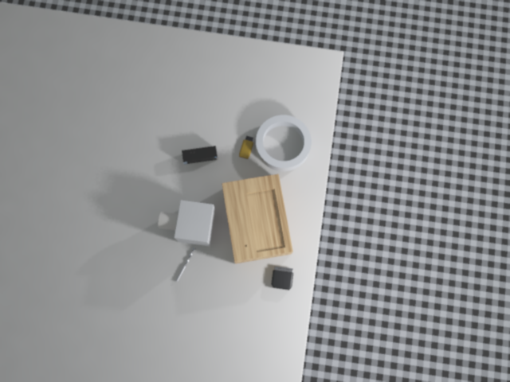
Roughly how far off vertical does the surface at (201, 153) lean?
90 deg.
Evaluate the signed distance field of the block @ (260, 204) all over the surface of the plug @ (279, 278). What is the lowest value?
1.6 centimetres.
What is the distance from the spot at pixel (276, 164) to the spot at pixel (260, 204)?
8.5 centimetres.
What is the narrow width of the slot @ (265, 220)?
5.0 centimetres.
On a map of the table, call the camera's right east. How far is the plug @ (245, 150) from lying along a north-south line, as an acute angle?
14 deg.
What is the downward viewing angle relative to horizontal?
77 deg.
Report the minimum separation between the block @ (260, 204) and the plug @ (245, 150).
4.7 centimetres.
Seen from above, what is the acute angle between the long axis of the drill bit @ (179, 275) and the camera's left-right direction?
63 deg.
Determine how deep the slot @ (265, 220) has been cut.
0.4 centimetres.
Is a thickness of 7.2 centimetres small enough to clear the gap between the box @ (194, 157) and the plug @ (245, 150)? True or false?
False.
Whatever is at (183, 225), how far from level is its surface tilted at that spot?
0 deg.
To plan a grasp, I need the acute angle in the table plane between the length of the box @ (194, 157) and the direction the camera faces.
80 deg.
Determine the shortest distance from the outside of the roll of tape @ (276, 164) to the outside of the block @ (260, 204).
1.7 centimetres.
